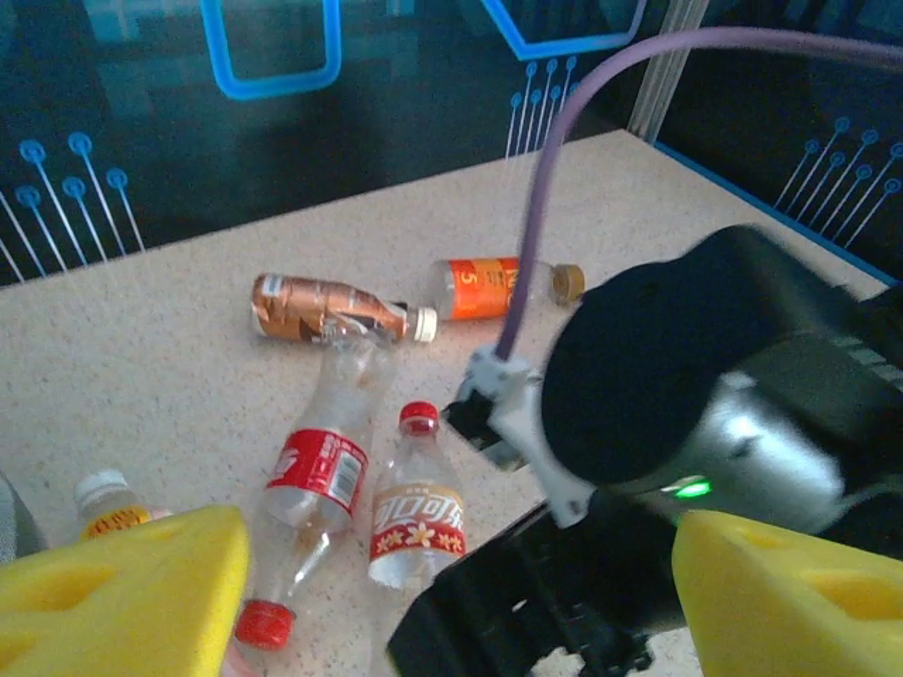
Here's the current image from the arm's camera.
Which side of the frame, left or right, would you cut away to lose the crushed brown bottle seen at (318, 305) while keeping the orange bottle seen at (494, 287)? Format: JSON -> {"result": "left"}
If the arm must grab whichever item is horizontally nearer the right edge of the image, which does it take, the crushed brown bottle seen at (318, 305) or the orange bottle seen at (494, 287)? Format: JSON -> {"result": "the orange bottle"}
